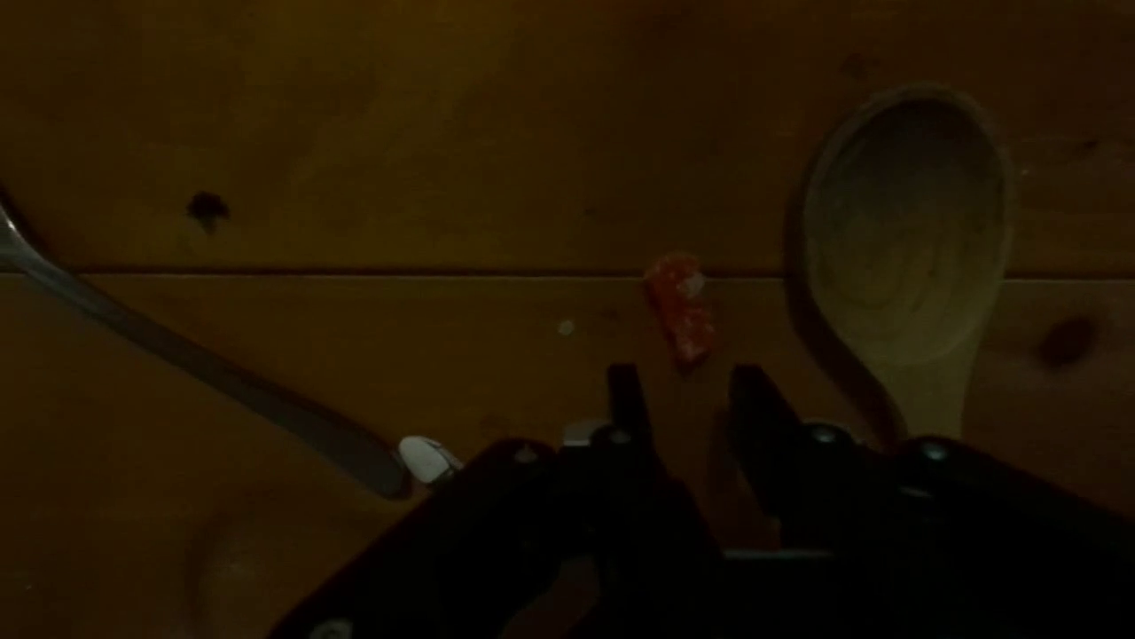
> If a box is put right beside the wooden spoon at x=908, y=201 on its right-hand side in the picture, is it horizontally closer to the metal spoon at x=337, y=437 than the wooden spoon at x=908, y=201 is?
no
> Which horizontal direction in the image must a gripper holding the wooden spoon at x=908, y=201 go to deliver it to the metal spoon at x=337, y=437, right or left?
left
